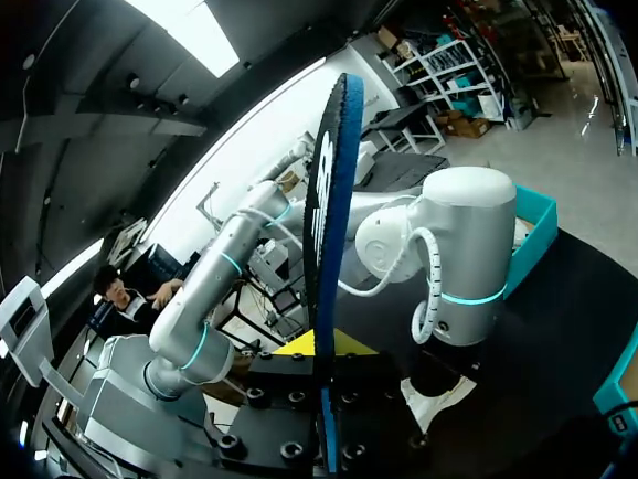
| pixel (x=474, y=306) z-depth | 186 mm |
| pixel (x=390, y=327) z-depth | 696 mm |
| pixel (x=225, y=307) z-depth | 2000 mm |
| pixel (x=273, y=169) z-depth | 1529 mm |
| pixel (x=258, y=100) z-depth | 3848 mm |
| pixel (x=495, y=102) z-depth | 2079 mm |
